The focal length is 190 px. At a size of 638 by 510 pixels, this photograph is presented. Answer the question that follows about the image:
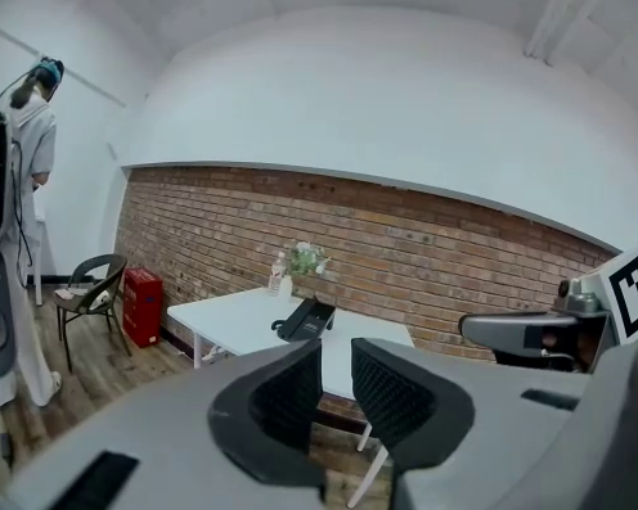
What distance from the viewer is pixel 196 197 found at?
1357 mm

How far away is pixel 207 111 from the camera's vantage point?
1.20 m

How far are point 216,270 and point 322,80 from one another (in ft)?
4.60

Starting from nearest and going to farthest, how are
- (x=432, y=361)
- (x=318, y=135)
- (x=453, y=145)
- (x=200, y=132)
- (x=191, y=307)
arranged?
(x=432, y=361)
(x=191, y=307)
(x=453, y=145)
(x=318, y=135)
(x=200, y=132)

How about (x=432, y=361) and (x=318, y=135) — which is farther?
(x=318, y=135)

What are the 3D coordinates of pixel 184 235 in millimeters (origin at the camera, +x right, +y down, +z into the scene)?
(-1052, -140, 1374)

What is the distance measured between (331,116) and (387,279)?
93.0cm

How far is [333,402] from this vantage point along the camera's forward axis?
3.460 ft

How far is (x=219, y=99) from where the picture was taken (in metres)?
1.17

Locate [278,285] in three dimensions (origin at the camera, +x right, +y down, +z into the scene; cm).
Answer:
(-20.1, 15.3, 95.5)

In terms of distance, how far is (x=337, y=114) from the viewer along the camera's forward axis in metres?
0.90

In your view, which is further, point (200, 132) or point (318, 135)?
point (200, 132)

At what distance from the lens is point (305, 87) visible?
96.7 cm

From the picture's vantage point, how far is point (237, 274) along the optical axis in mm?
1205

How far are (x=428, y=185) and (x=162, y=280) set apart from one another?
2038 mm

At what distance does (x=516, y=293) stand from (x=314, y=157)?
1.31 metres

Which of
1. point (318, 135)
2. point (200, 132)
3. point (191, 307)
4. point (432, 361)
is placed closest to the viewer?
point (432, 361)

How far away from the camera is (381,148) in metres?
0.83

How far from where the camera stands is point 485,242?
2.634ft

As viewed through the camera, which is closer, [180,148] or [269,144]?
[269,144]

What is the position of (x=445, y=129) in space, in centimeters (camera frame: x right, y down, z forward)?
(62.3, -63.1, 74.1)

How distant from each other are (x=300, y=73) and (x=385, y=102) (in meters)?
0.63

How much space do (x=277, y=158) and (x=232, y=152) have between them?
35.2 centimetres
